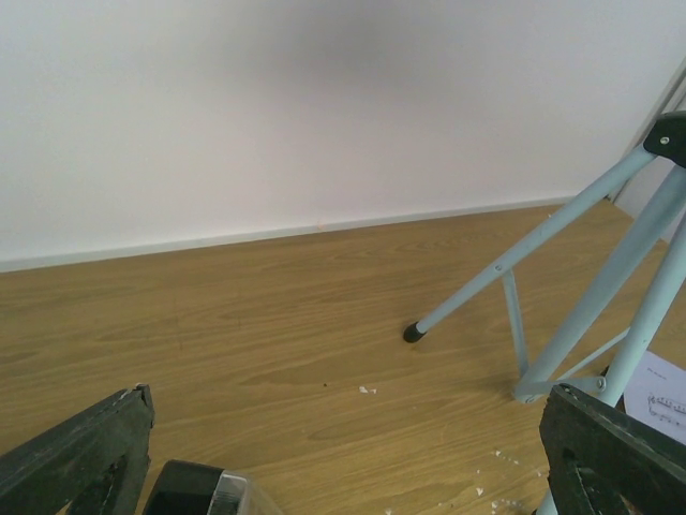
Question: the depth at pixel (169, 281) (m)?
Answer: I'd estimate 0.505 m.

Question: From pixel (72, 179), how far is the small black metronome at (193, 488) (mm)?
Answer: Roughly 442 mm.

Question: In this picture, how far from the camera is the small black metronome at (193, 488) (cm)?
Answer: The camera is 16.0 cm from the small black metronome at (193, 488).

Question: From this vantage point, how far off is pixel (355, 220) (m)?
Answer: 0.670 m from the camera.

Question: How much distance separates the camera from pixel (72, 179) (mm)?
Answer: Somewhere near 475 mm.

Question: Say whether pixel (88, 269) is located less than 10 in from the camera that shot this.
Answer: no

